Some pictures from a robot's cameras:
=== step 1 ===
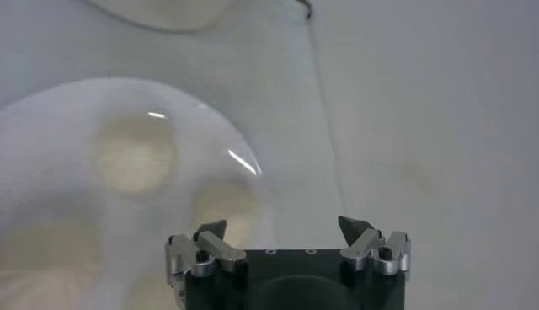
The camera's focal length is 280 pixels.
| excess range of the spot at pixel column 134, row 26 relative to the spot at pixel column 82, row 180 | 72 mm. |
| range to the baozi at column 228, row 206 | 360 mm. |
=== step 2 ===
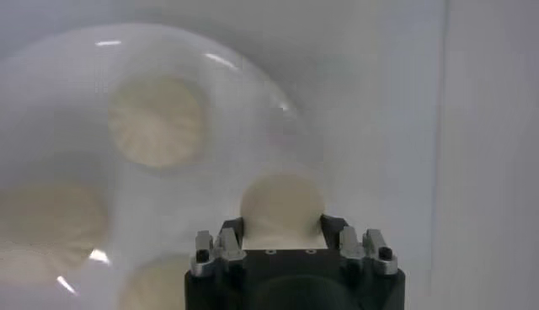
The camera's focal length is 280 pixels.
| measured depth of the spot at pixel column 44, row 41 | 205 mm. |
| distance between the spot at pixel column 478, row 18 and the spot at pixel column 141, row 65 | 450 mm. |
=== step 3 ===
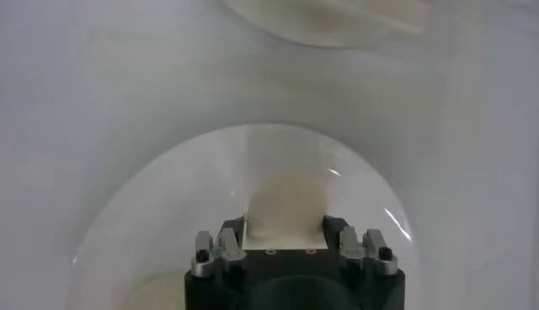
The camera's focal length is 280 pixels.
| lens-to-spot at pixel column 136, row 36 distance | 236 mm. |
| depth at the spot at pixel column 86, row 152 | 226 mm. |
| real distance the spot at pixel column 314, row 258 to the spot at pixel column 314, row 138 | 118 mm. |
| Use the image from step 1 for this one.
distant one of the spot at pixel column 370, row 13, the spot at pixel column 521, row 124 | The spot at pixel column 370, row 13. |
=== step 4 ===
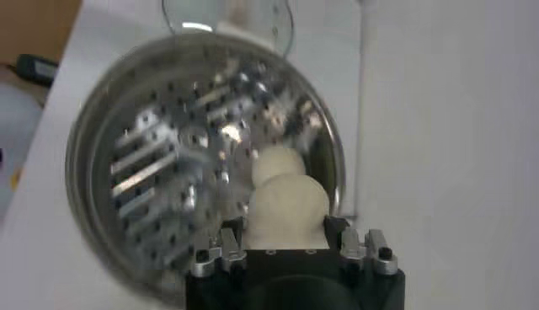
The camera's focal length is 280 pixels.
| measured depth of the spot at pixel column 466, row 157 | 448 mm. |
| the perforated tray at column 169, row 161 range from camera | 339 mm. |
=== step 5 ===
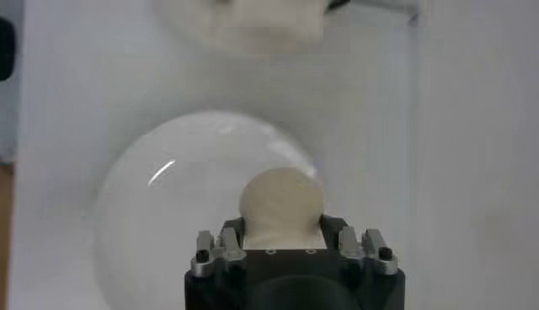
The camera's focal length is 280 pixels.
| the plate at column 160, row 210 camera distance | 364 mm. |
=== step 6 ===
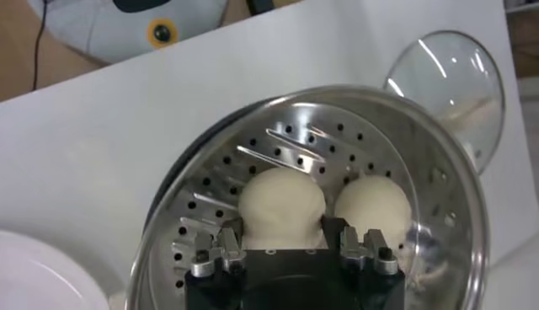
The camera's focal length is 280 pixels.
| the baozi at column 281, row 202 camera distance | 228 mm. |
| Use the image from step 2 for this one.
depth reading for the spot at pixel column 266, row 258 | 157 mm. |
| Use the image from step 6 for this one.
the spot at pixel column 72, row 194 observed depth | 336 mm. |
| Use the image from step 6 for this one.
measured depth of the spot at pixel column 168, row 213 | 230 mm. |
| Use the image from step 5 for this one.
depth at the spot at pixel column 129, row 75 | 361 mm. |
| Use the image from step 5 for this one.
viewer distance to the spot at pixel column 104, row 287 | 341 mm. |
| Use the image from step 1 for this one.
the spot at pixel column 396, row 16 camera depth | 456 mm. |
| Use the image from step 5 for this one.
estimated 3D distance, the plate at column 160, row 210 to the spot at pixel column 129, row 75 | 182 mm. |
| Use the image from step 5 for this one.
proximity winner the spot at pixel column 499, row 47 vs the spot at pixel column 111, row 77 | The spot at pixel column 111, row 77. |
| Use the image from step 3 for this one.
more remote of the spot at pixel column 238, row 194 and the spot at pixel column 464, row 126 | The spot at pixel column 464, row 126. |
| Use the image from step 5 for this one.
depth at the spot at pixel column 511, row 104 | 595 mm. |
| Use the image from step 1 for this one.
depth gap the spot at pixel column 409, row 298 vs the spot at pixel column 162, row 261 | 143 mm. |
